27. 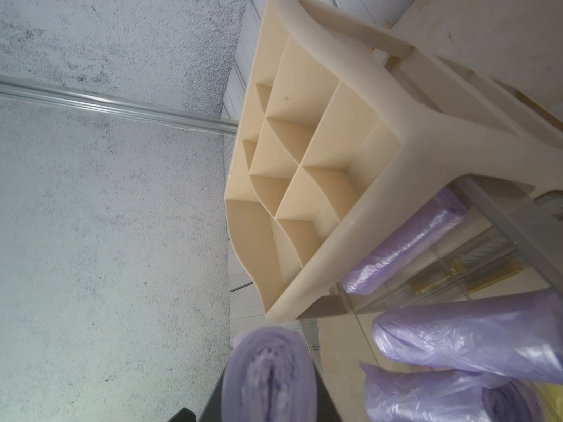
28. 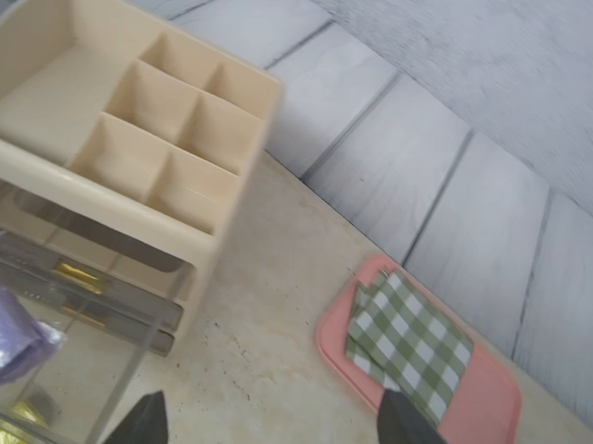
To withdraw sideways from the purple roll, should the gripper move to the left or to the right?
right
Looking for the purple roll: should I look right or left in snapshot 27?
right
